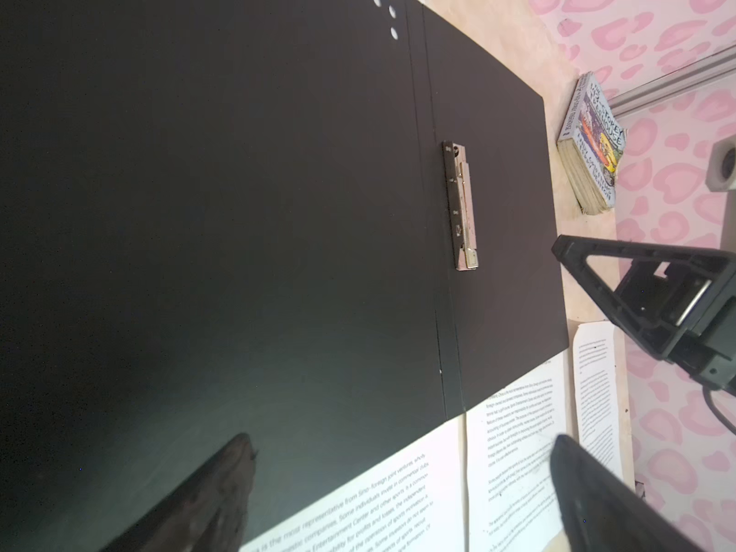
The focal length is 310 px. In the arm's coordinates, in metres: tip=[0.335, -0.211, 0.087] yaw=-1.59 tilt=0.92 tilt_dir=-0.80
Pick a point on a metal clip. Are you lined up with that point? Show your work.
Metal clip: pixel (455, 152)
Spot straight below the gripper: (285, 404)
Offset right in the picture ≈ 0.128 m
Offset up in the picture ≈ 0.164 m
Picture right, in the arm's axes = (cos(yaw), sin(yaw)) = (cos(-1.59), sin(-1.59)) = (-0.019, -1.000)
Picture up, in the arm's axes = (-sin(yaw), cos(yaw)) = (1.000, -0.019)
Move = offset right · picture right + offset up · picture up = 0.128 · (-0.019, -1.000) + 0.164 · (1.000, -0.019) = (0.162, -0.131) m
Target = tip + move = (0.335, -0.211) + (0.162, -0.131) = (0.497, -0.342) m
Length of the move = √(0.162² + (-0.131)²) = 0.208 m
Lined up (within 0.02 m)? 0.208 ≥ 0.02, so no
